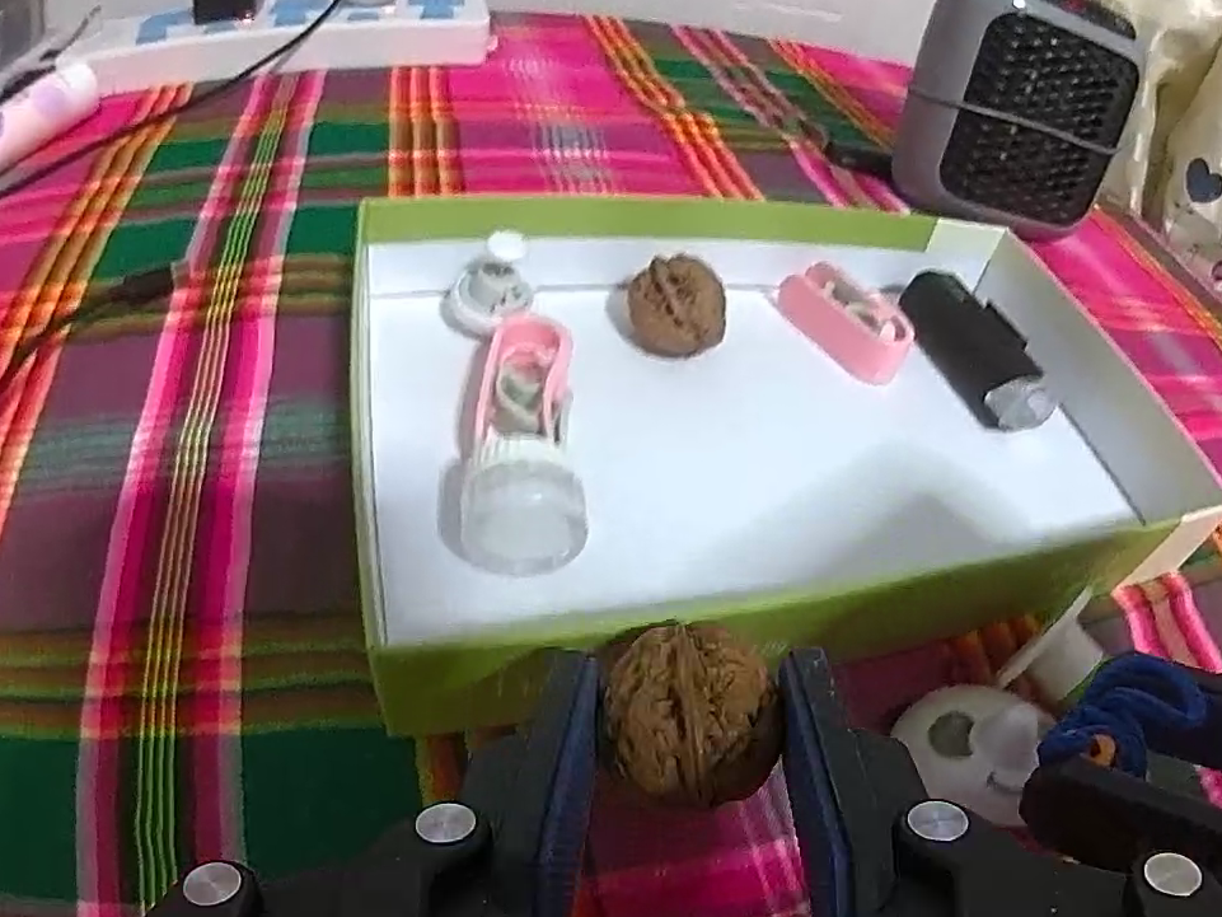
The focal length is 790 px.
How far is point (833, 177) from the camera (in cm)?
36.1
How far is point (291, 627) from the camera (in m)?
0.152
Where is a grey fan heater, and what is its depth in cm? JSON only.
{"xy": [1021, 87], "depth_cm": 30.0}
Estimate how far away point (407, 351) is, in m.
0.212
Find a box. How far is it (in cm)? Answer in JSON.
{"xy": [789, 500], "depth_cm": 20.8}
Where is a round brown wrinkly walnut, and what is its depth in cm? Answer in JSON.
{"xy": [689, 701], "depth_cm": 10.9}
